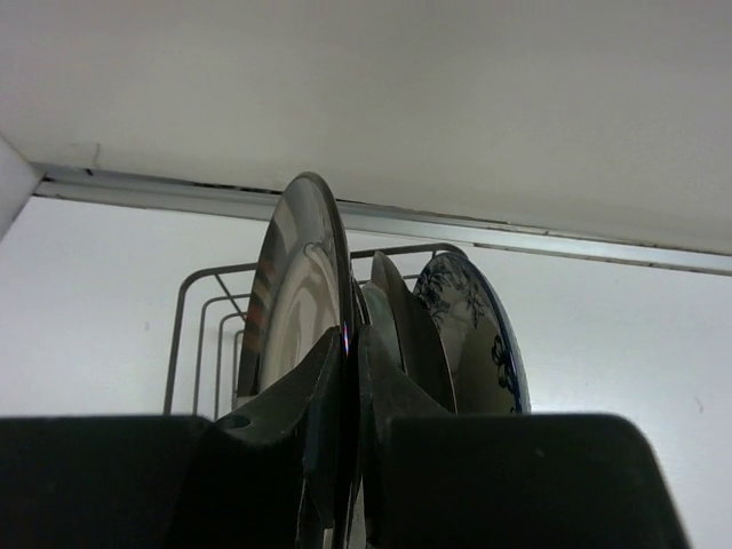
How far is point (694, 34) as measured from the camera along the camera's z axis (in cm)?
34.1

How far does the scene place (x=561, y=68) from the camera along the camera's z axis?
379 mm

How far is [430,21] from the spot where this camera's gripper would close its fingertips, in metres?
0.32

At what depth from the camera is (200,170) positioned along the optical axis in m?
0.57

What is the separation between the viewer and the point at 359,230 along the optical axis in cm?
54.9

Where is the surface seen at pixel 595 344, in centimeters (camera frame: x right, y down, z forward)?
(23.1, 6.8, 45.8)

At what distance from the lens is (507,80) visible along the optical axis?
397 mm

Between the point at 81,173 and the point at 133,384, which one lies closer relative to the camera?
the point at 133,384

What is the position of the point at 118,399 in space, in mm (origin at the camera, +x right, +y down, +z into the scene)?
(-249, 121, 446)

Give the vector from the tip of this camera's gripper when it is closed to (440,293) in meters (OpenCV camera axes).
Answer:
(0.060, -0.007, 0.195)

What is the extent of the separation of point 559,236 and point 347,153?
10.65 inches

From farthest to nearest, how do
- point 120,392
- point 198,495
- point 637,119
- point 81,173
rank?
1. point 81,173
2. point 120,392
3. point 637,119
4. point 198,495

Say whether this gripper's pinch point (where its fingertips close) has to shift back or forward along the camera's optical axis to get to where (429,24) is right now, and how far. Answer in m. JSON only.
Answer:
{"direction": "forward", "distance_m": 0.217}

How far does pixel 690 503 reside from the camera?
37.9cm

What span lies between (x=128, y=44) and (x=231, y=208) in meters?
0.21

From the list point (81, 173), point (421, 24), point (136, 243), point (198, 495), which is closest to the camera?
point (198, 495)

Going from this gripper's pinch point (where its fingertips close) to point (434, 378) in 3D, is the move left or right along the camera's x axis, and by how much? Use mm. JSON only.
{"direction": "right", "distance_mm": 42}

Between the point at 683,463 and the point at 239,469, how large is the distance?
19.05 inches

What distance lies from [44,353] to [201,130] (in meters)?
0.29

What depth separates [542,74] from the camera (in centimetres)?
38.8

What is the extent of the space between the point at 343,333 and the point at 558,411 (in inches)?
14.34

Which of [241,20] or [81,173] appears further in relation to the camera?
[81,173]

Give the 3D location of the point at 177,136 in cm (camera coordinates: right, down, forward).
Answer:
(-22.1, -16.4, 52.2)

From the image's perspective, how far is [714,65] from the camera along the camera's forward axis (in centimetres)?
35.7

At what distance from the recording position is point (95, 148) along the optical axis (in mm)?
559

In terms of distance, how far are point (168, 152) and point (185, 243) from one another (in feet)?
0.37
